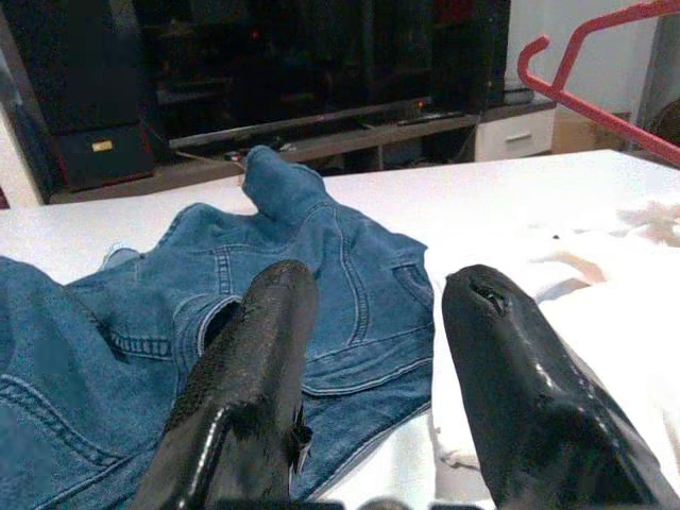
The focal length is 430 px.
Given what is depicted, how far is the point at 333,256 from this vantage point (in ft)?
1.183

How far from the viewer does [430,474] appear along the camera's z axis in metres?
0.179

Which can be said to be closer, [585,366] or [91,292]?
[585,366]

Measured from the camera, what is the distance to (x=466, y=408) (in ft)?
0.282

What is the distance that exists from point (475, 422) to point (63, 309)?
246mm

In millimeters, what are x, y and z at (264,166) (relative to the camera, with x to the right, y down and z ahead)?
(-83, -92, 449)

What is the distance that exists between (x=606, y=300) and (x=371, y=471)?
5.05 inches

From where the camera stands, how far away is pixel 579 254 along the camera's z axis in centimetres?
22.5

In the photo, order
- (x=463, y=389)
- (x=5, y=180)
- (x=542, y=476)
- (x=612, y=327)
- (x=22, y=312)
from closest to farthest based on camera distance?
(x=542, y=476) < (x=463, y=389) < (x=612, y=327) < (x=22, y=312) < (x=5, y=180)

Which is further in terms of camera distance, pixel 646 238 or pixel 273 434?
pixel 646 238

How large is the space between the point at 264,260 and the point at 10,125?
102.2 cm

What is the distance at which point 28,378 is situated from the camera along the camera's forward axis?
0.659 feet

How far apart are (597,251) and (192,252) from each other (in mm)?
305

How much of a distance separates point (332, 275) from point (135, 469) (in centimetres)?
19.4

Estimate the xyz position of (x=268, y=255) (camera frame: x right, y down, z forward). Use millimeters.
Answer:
(-66, 1, 380)

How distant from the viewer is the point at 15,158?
102.2 centimetres

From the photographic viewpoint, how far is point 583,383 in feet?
0.200

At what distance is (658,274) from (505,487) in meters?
0.186

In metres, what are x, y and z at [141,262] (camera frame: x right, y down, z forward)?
(-0.157, 0.007, 0.334)

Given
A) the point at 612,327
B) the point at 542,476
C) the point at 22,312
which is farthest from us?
the point at 22,312

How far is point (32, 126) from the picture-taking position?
1.085 metres

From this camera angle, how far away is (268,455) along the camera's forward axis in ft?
0.210

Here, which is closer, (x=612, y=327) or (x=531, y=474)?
(x=531, y=474)
